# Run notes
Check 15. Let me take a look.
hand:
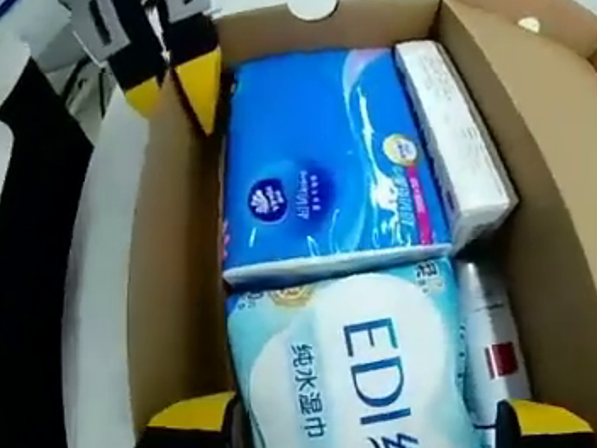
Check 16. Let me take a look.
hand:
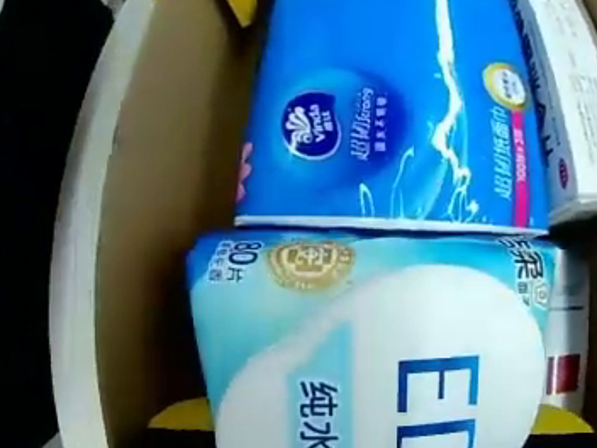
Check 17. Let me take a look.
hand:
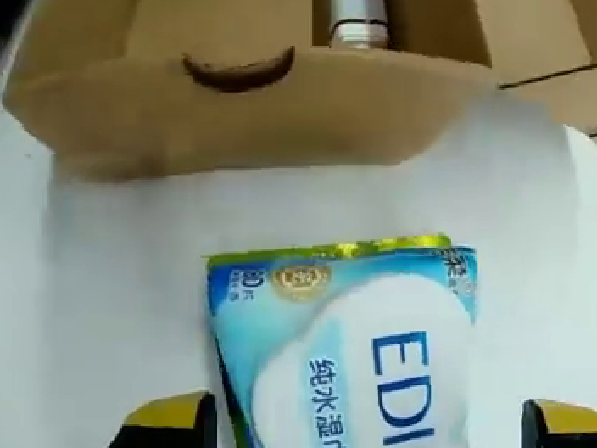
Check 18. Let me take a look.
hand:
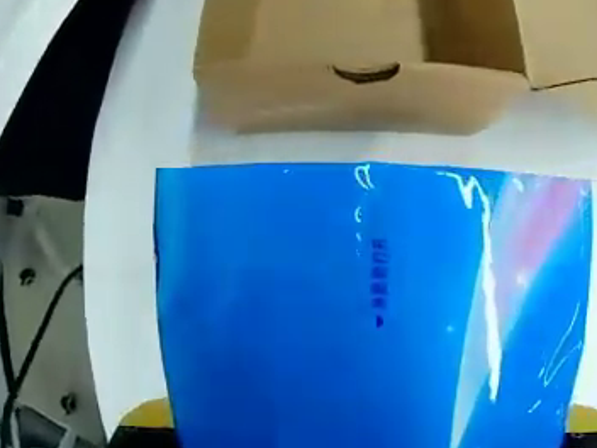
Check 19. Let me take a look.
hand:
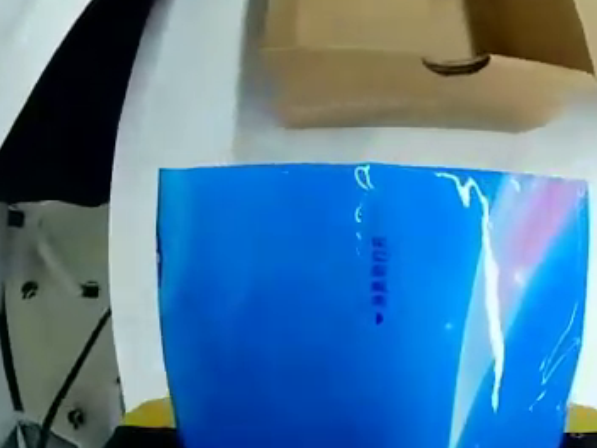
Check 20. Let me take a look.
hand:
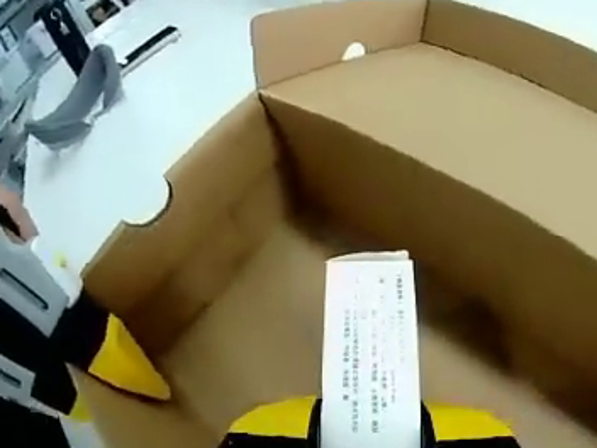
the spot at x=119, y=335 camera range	0.14m.
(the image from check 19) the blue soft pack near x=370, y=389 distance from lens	0.06m.
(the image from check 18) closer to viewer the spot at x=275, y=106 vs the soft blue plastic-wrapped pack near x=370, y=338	The soft blue plastic-wrapped pack near x=370, y=338.
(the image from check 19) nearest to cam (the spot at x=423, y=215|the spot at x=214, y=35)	The spot at x=423, y=215.
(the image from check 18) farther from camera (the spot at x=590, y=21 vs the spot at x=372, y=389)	The spot at x=590, y=21.
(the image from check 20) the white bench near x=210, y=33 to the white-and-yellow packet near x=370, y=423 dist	0.58m.
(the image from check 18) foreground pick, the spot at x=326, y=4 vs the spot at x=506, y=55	The spot at x=506, y=55.
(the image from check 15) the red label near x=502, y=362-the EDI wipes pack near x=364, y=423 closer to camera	The EDI wipes pack.
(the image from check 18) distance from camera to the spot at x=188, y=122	0.24m.
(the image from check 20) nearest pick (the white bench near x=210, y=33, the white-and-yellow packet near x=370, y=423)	The white-and-yellow packet.
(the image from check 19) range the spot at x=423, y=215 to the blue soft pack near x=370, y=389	0.03m.
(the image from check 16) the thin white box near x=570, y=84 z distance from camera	0.08m.
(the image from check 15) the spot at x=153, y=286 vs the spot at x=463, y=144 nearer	The spot at x=153, y=286.
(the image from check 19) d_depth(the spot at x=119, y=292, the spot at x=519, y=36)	0.05m.
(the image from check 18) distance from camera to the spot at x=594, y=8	0.16m.
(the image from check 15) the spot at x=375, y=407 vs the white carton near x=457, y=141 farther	The white carton near x=457, y=141.
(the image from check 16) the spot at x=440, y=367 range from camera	0.06m.
